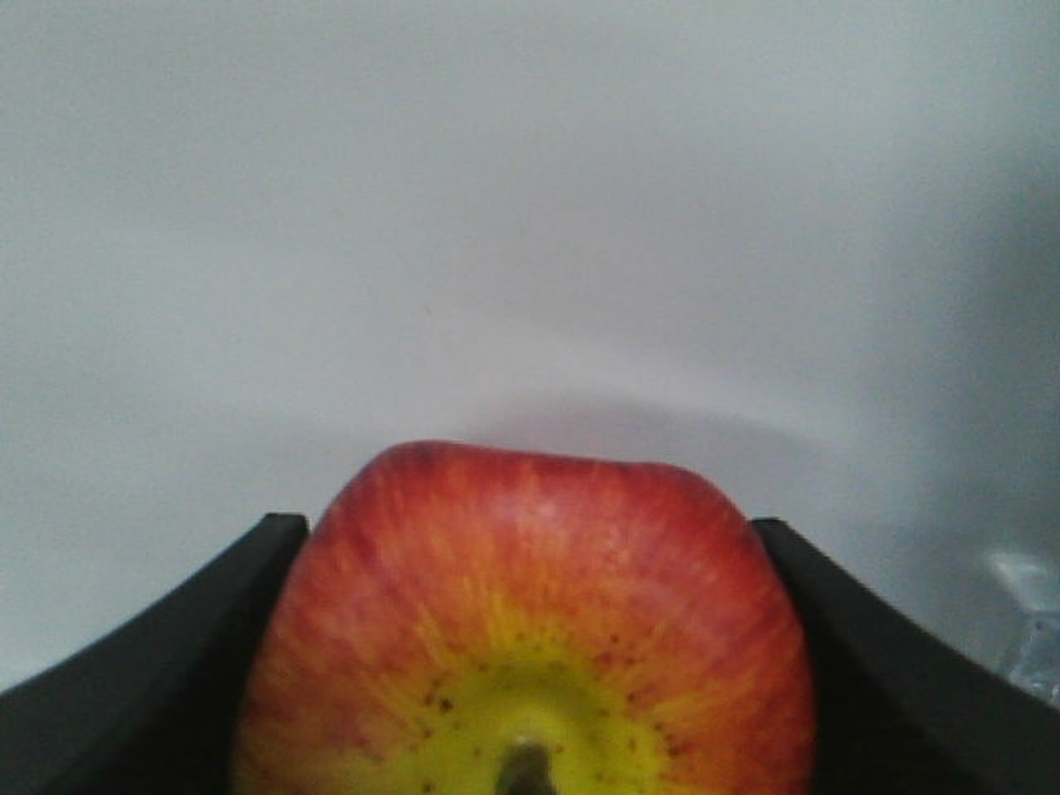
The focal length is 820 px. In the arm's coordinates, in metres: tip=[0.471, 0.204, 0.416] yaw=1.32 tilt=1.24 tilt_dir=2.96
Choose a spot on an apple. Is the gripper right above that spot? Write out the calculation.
Apple: pixel (530, 663)
Spot straight below the gripper: (533, 580)
Gap right in the image ≈ 0.003 m
Gap up in the image ≈ -0.025 m
Image right, in the arm's axes = (cos(yaw), sin(yaw)) = (cos(1.32), sin(1.32)) = (0.248, 0.969)
Image up, in the arm's axes = (-sin(yaw), cos(yaw)) = (-0.969, 0.248)
Move = gap right × image right + gap up × image up = 0.003 × (0.248, 0.969) + (-0.025) × (-0.969, 0.248) = (0.025, -0.003) m
Goal = tip + move = (0.471, 0.204) + (0.025, -0.003) = (0.496, 0.201) m
Length of the move = √(0.025² + (-0.003)²) = 0.025 m
Lined up (within 0.02 m)? 0.025 ≥ 0.02, so no
